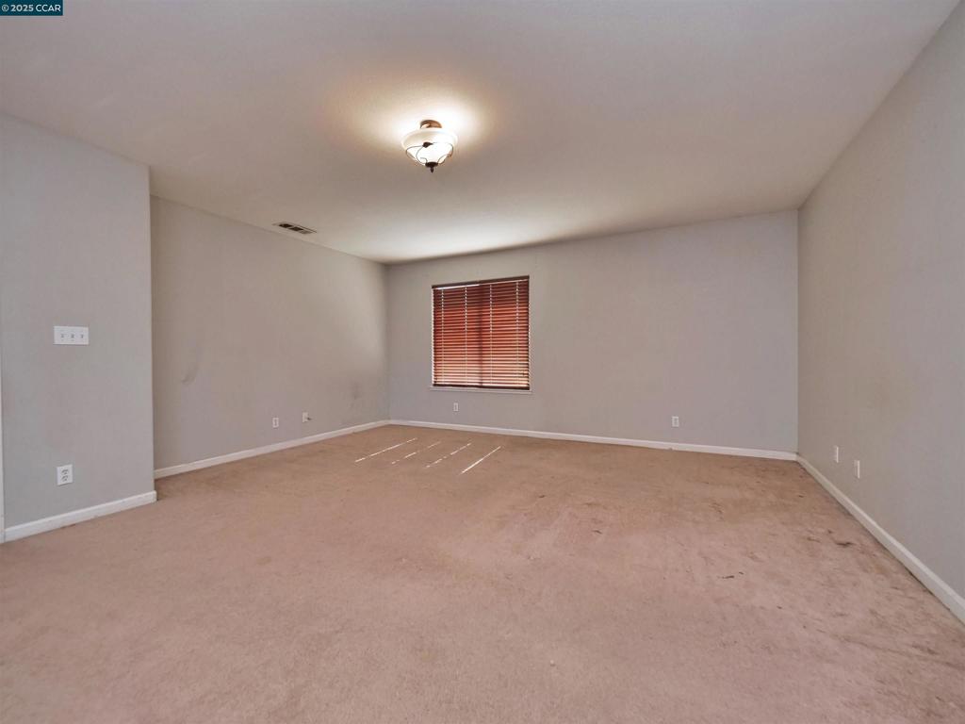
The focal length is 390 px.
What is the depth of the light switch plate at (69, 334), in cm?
250.6
